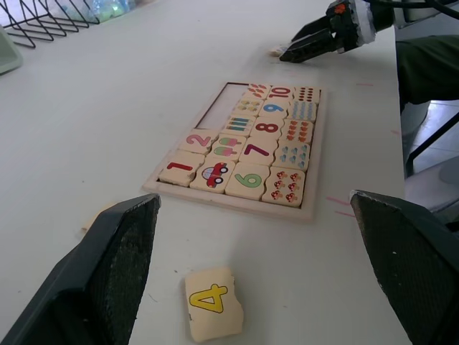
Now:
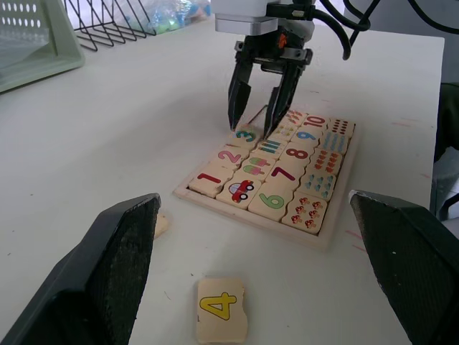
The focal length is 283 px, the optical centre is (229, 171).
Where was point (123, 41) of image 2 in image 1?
[64, 33]
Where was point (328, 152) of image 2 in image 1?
[298, 122]
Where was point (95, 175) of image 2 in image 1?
[54, 183]
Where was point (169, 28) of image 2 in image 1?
[113, 14]
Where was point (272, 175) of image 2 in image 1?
[245, 153]
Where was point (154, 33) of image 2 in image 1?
[97, 21]
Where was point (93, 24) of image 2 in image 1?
[26, 18]
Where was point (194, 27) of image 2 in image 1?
[140, 10]
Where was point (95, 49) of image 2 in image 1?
[33, 46]
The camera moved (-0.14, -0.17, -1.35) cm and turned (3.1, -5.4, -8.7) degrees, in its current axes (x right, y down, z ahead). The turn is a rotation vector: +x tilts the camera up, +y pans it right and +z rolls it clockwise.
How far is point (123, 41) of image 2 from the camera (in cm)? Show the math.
Same point in image 1: (64, 33)
Lens distortion: small
Corrected for the turn = (64, 33) rotated by (-3.1, 5.4, 8.7) degrees = (121, 37)
Parallax in y = 37 - 41 = -4 px, too small to triangulate
Estimated depth ≈ 63.6 cm
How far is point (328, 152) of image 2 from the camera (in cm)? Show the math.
Same point in image 1: (298, 122)
Lens distortion: small
Corrected for the turn = (298, 122) rotated by (-3.1, 5.4, 8.7) degrees = (332, 150)
Parallax in x = 332 - 328 = 4 px, too small to triangulate
Estimated depth ≈ 28.3 cm
